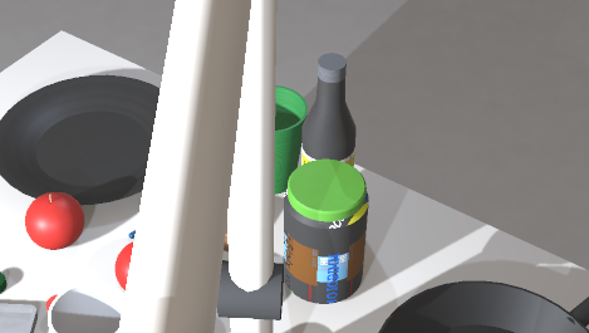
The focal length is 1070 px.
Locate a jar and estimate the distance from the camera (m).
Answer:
(324, 230), 1.093 m

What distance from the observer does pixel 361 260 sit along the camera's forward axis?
1159 mm

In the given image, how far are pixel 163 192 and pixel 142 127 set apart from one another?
925 millimetres

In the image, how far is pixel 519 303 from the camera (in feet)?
3.746

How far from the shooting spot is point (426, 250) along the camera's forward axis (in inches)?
48.80

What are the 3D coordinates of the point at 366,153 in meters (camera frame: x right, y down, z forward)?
(0.161, -0.028, 2.404)

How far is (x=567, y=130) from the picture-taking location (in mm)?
2473

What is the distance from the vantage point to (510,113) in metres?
2.514

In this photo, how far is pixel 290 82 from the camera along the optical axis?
2.590m

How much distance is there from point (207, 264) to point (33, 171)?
90.4 cm

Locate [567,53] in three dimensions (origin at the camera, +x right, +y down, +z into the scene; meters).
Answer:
(0.687, -0.285, 2.691)

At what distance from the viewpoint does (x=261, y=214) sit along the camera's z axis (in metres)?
0.908

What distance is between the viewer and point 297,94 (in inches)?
49.97
